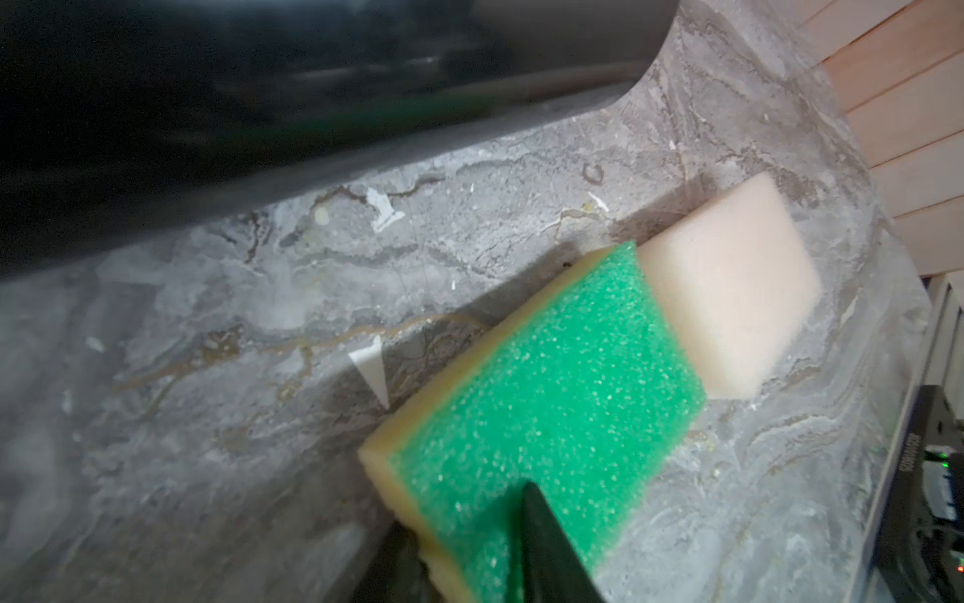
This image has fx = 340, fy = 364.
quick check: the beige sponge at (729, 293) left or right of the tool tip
Right
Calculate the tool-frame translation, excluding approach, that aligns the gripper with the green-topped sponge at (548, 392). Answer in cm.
2.2 cm right; 2.3 cm up
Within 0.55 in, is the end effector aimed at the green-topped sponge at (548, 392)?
No
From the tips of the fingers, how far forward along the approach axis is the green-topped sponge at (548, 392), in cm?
1.5 cm
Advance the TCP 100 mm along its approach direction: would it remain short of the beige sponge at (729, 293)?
No
